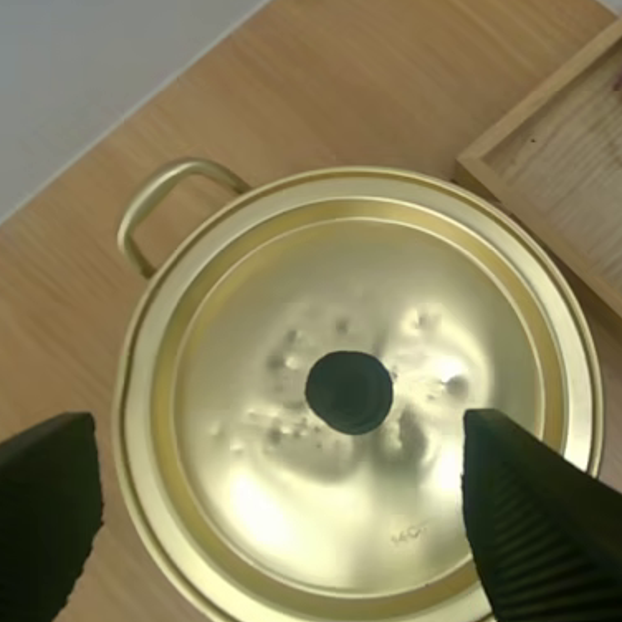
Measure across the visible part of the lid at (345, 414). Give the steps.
Actual size ~ 17.1 cm
Endpoints: (209, 618), (486, 204)
Size in pixels = sqrt((486 - 209)**2 + (618 - 204)**2) = 498 px
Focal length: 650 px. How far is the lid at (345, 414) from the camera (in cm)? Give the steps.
Distance from the camera = focal length * actual size / size in pixels = 650 * 17.1 / 498 = 22.3 cm
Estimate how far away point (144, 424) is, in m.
0.230
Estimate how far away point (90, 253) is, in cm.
33.1
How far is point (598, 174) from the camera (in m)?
0.302
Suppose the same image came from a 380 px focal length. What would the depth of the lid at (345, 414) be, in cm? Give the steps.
Distance from the camera = focal length * actual size / size in pixels = 380 * 17.1 / 498 = 13.0 cm
